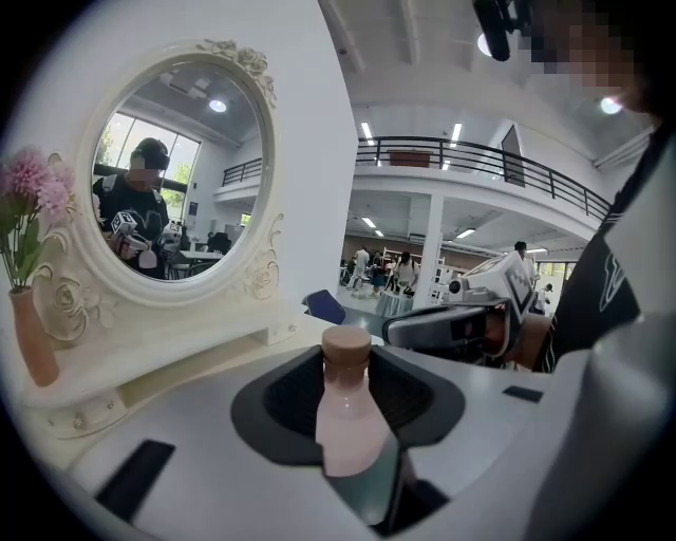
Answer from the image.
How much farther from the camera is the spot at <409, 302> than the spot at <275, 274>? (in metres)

The additional distance from the camera to the spot at <409, 302>, beyond the spot at <275, 274>, is 2.22 m.

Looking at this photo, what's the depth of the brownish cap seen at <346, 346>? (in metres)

Measured from the camera, the brownish cap seen at <346, 346> is 0.10 m away.

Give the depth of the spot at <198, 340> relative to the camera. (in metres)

In camera coordinates, the spot at <198, 340> has a depth of 0.25 m.

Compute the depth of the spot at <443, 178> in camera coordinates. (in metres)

The spot at <443, 178> has a depth from the camera of 2.28 m.

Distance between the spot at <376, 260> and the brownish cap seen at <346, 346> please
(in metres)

The spot at <376, 260> and the brownish cap seen at <346, 346> sit about 4.85 m from each other.

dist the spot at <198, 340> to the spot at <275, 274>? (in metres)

Taking depth into account, the spot at <198, 340> and the spot at <275, 274> are 0.34 m apart.

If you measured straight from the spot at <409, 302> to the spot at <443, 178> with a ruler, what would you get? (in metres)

Taking depth into account, the spot at <409, 302> and the spot at <443, 178> are 2.33 m apart.

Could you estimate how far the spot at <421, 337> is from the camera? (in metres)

From where the picture was taken, the spot at <421, 337> is about 0.13 m away.

